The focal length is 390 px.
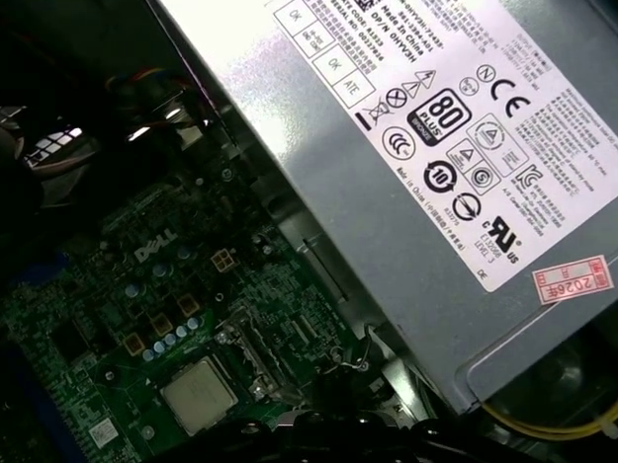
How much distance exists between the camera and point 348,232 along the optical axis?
8.2 cm

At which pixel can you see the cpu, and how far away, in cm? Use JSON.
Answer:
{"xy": [198, 394], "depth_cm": 20.8}

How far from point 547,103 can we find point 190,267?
19.0cm

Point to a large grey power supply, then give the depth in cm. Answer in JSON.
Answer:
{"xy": [437, 172], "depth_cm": 8.3}

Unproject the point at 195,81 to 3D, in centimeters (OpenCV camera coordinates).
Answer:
(-4.6, -6.1, 15.9)

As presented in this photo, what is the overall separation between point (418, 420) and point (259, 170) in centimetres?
17.0

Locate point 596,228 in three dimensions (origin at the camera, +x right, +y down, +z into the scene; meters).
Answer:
(0.059, -0.001, 0.080)

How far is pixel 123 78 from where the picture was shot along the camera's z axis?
15.2 centimetres

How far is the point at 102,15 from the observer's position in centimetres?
13.1

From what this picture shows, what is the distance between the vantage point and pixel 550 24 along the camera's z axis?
0.086m

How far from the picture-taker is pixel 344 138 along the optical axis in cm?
8.4

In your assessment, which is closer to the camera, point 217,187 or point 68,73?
point 68,73

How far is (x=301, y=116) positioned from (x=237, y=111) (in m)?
0.014

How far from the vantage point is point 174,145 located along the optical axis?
202mm

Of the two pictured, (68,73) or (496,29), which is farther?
(68,73)

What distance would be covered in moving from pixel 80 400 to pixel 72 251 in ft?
0.276

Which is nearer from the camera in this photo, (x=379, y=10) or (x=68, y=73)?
(x=379, y=10)

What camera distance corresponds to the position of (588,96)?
84mm

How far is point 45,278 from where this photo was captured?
0.732 ft
